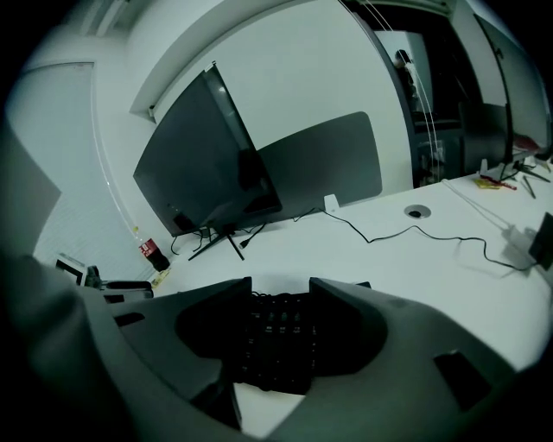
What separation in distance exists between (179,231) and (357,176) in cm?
71.8

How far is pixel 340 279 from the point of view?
0.644 ft

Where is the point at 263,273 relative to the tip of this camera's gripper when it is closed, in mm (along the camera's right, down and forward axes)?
(-26, 74, 176)

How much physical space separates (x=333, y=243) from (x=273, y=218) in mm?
255

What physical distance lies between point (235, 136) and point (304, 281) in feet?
1.02

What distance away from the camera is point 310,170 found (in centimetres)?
34.9

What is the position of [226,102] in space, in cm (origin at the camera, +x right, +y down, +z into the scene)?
(-9.9, -22.5, 19.7)

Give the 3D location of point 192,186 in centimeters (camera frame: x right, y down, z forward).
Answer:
(-25.1, -9.0, 34.0)

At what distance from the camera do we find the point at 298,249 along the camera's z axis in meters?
0.31

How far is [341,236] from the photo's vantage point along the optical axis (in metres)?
0.28

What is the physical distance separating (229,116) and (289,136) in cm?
16.6

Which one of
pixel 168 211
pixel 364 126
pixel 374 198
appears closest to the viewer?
pixel 364 126

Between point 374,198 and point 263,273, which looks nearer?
point 263,273

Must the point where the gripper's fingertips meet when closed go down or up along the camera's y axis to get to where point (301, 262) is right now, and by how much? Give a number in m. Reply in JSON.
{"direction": "down", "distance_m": 0.043}

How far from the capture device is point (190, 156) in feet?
0.93

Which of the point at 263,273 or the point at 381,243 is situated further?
the point at 263,273

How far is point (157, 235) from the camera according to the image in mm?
609

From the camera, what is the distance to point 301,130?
0.995 ft

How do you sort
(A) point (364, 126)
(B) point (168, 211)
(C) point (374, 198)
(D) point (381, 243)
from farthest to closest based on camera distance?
(B) point (168, 211) → (C) point (374, 198) → (A) point (364, 126) → (D) point (381, 243)

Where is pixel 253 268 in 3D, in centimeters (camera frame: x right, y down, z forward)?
(-6.0, 12.6, 31.1)

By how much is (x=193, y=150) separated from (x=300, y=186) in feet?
1.00

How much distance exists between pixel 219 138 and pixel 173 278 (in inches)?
20.83

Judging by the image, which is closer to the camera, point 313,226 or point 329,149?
point 329,149

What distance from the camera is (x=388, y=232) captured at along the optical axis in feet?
0.75

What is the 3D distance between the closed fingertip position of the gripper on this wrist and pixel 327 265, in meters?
0.17

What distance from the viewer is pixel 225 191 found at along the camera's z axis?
0.32 meters

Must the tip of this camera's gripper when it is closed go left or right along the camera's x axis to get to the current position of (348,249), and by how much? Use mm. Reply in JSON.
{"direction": "right", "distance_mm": 151}
